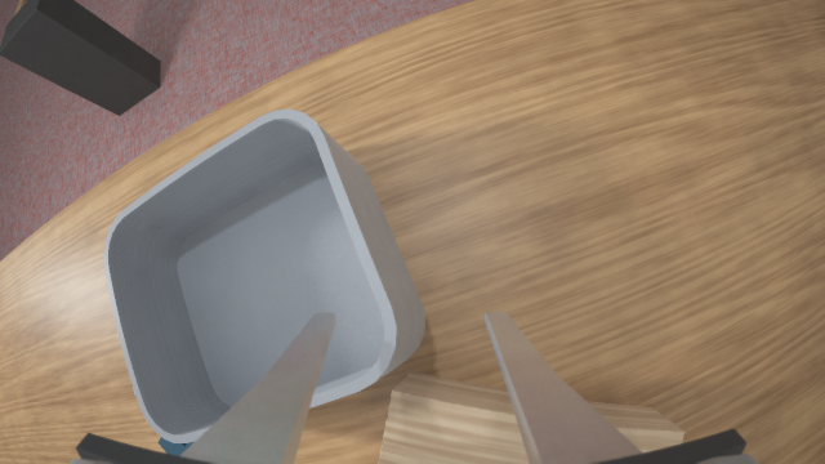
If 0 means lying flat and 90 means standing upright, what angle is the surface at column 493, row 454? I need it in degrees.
0
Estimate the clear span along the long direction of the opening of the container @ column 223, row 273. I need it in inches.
7.1
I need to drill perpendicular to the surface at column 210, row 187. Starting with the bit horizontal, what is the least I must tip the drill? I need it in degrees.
0
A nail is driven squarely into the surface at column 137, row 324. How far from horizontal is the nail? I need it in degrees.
0
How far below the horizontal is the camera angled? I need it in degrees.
76
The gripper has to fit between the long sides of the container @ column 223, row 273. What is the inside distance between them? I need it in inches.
6.0
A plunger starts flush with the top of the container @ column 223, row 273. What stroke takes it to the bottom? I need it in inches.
3.1
